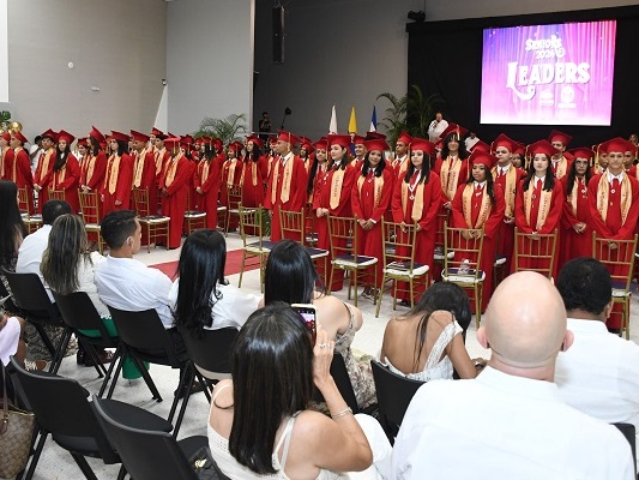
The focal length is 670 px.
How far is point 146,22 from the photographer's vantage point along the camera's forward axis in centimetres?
1710

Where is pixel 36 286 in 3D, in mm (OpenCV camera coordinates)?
(-1609, 263, 3854)

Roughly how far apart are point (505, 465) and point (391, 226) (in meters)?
5.83

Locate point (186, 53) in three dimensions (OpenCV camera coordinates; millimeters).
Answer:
(-3403, -4770, 17294)

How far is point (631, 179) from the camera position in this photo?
20.6 feet

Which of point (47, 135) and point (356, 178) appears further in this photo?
point (47, 135)

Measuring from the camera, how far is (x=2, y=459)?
2.55m

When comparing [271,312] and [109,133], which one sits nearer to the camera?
[271,312]

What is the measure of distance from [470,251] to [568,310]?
11.6 feet

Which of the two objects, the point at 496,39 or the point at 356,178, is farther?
the point at 496,39

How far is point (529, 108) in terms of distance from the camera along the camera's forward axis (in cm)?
1523

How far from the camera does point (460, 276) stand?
18.9 feet

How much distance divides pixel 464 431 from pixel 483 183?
5315mm

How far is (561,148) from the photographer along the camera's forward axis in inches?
324

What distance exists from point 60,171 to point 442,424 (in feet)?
31.7

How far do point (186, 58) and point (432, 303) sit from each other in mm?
15705

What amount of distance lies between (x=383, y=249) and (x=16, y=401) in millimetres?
4192

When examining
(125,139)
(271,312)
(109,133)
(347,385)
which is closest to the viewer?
(271,312)

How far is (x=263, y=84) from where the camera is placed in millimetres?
20883

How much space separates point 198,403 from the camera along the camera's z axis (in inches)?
156

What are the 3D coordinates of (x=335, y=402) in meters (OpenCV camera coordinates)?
(0.04, 0.43, 1.77)

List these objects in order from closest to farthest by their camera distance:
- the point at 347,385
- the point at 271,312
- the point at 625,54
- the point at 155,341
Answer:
1. the point at 271,312
2. the point at 347,385
3. the point at 155,341
4. the point at 625,54

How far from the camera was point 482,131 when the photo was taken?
1602 cm
